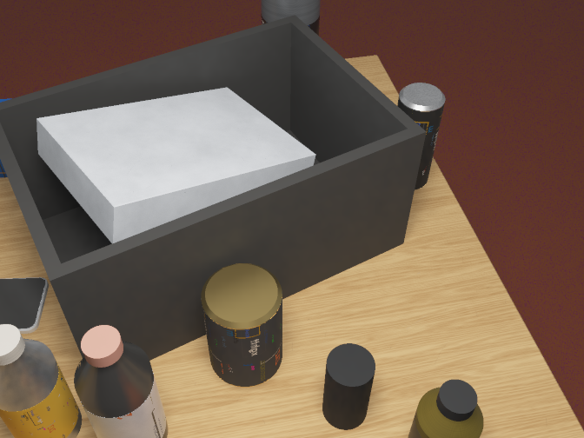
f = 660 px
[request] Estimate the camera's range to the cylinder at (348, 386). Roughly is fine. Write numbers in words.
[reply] Twenty-two inches
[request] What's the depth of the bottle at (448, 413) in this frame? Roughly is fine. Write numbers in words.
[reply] Twenty inches
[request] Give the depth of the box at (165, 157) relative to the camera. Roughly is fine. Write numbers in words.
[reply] Twenty-five inches
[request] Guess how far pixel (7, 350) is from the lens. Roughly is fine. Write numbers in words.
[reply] Twenty inches
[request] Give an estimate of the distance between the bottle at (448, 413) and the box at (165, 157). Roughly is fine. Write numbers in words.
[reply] Fourteen inches
